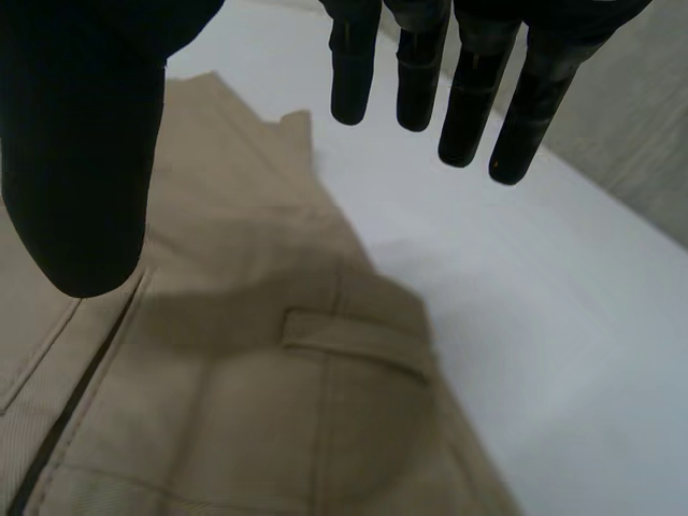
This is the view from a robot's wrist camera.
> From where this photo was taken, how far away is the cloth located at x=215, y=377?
roughly 196 millimeters
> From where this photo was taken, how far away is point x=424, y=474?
roughly 188 millimeters
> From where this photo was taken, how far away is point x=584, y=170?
roughly 542 millimeters
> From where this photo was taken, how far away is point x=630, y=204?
roughly 505 millimeters
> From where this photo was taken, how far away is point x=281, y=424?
roughly 188 millimeters
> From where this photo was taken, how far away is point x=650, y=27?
roughly 466 millimeters
